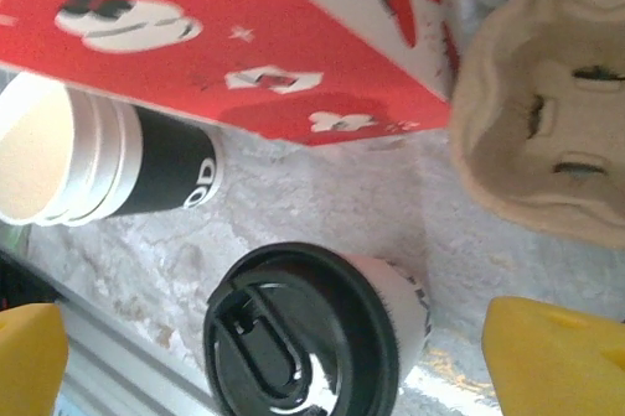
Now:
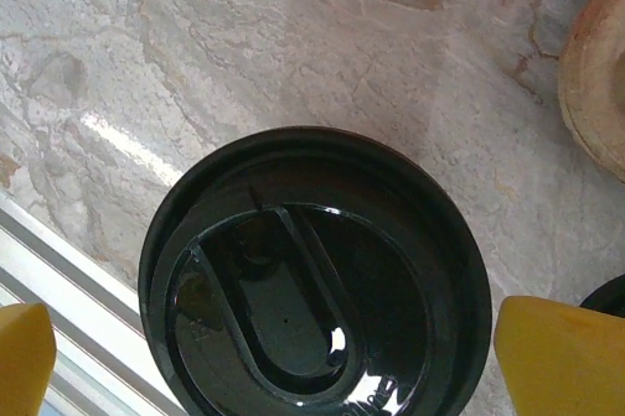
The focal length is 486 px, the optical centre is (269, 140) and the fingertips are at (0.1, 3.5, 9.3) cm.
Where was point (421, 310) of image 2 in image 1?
[325, 327]
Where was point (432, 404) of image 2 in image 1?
[349, 389]
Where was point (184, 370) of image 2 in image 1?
[227, 404]
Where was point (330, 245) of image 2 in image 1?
[279, 305]
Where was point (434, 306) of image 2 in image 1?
[331, 321]
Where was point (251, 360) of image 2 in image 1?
[256, 385]
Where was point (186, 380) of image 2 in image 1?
[230, 410]
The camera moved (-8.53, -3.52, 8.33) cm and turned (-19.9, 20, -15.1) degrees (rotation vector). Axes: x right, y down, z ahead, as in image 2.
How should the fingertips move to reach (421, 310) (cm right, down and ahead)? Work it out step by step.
Same point in image 1: (325, 327)
Lens distortion: small
With the camera's turn undone = (325, 327) rotated by (19.9, -20, 15.1) degrees = (128, 138)
Parallax in x = 128 - 421 = -293 px
Pixels from centre = 128 - 269 = -141 px
Depth = (focal length × move right - pixels from centre × move ahead) / parallax = (486 × (-8.53) - (-141) × 8.33) / (-293) = (-4145.58 - (-1174.53)) / (-293) = -2971.05 / (-293) = 10.1 cm
Right of the camera = (x - centre x) × depth / focal length = (421 - 269) × 10.1 / 486 = 3.2 cm
Down from the camera = (y - centre y) × depth / focal length = (310 - 140) × 10.1 / 486 = 3.5 cm
Offset = (right, down, depth) - fingertips = (3.2, 3.5, 10.1) - (0.1, 3.5, 9.3) = (3.1, 0.0, 0.8) cm
Between the fingers? maybe
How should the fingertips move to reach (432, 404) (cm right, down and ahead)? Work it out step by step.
Same point in image 1: (349, 389)
Lens distortion: small
With the camera's turn undone = (349, 389) rotated by (19.9, -20, 15.1) degrees = (137, 194)
Parallax in x = 137 - 432 = -295 px
Pixels from centre = 137 - 269 = -132 px
Depth = (focal length × move right - pixels from centre × move ahead) / parallax = (486 × (-8.53) - (-132) × 8.33) / (-295) = (-4145.58 - (-1099.56)) / (-295) = -3046.02 / (-295) = 10.3 cm
Right of the camera = (x - centre x) × depth / focal length = (432 - 269) × 10.3 / 486 = 3.5 cm
Down from the camera = (y - centre y) × depth / focal length = (404 - 140) × 10.3 / 486 = 5.6 cm
Offset = (right, down, depth) - fingertips = (3.5, 5.6, 10.3) - (0.1, 3.5, 9.3) = (3.4, 2.1, 1.0) cm
Between the fingers? no
